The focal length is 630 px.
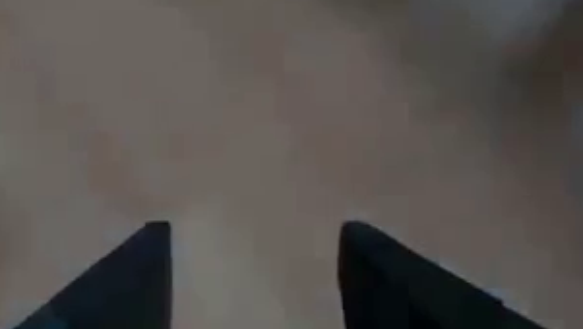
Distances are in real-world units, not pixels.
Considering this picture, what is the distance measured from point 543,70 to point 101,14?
0.247m

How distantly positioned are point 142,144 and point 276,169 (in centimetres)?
6.9

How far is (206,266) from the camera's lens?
0.301 metres

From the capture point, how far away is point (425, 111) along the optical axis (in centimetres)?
34.9

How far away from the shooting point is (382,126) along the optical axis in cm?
34.2

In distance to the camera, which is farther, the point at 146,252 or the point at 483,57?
the point at 483,57

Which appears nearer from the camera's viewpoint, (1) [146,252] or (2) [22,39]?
(1) [146,252]

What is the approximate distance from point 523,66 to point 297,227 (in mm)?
161

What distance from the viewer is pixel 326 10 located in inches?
14.23

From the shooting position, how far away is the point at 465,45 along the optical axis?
0.368 meters

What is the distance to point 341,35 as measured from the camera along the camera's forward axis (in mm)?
357

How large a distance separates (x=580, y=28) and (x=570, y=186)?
10.0 centimetres

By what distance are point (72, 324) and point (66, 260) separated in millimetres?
241

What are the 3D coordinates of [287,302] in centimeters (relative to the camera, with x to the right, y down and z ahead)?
(-0.3, 6.5, 30.2)

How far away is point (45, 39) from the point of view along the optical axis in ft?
1.073

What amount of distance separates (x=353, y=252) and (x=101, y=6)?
0.285 metres

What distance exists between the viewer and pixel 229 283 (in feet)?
0.984

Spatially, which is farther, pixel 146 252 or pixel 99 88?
pixel 99 88

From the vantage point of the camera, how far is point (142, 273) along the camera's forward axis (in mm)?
82

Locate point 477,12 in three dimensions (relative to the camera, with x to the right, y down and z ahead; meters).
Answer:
(0.104, -0.087, 0.377)

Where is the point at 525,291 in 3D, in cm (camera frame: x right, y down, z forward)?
(11.0, 6.0, 32.4)
